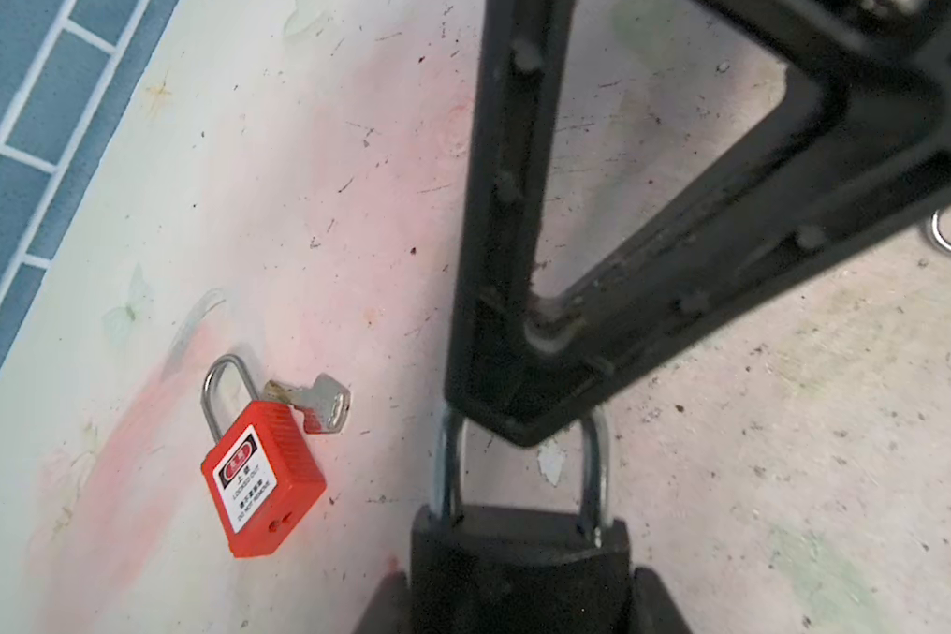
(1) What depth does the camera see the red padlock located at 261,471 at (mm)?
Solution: 256 mm
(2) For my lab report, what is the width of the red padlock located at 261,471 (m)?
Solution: 0.046 m
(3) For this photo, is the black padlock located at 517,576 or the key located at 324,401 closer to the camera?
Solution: the black padlock
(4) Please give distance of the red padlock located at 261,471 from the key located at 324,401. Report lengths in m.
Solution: 0.035 m
